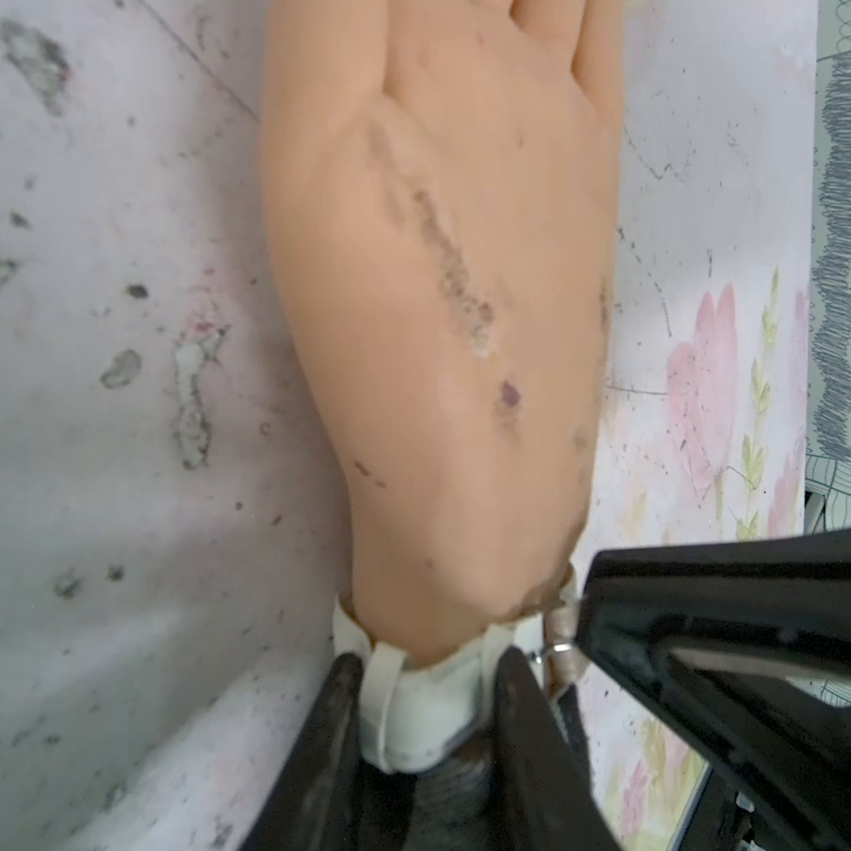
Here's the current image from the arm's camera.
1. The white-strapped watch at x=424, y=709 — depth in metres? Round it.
0.08 m
